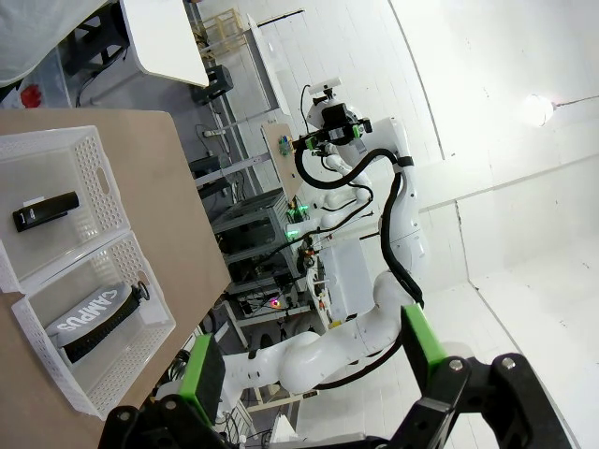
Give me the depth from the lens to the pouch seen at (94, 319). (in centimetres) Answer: 44.7 cm.
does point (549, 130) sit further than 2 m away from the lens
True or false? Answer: true
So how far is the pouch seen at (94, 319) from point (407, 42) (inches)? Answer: About 159.5 in, straight-line.
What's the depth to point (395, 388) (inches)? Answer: Estimated at 127.9 in.
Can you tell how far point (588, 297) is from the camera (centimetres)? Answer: Approximately 283.6 cm.
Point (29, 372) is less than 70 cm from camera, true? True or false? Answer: true
